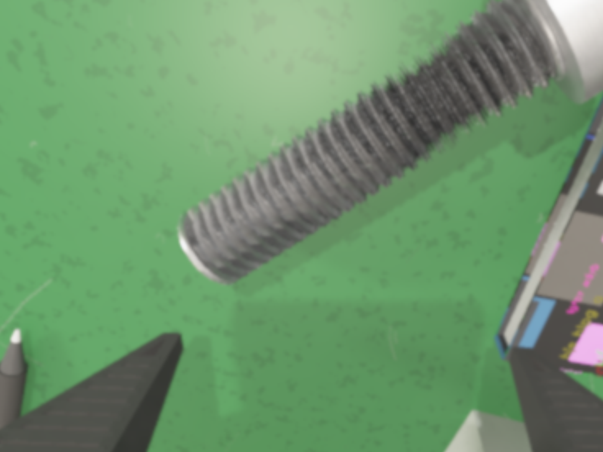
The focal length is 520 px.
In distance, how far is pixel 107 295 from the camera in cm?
15.0

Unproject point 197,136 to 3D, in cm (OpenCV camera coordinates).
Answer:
(-2.3, -2.0, 12.7)

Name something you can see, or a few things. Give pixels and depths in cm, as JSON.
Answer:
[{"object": "pen", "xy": [9, 385], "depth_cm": 15.9}, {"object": "bolt", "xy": [534, 36], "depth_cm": 8.8}]

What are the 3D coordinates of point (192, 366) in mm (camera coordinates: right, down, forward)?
(-32, 43, 160)

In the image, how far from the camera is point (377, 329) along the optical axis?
0.484ft

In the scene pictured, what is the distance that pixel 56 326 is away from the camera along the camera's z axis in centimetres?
15.7

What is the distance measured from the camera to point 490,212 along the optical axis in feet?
0.419

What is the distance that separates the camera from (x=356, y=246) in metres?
0.136

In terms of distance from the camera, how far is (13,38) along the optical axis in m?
0.121

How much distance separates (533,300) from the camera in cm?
12.6

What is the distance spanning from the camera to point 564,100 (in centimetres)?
11.4
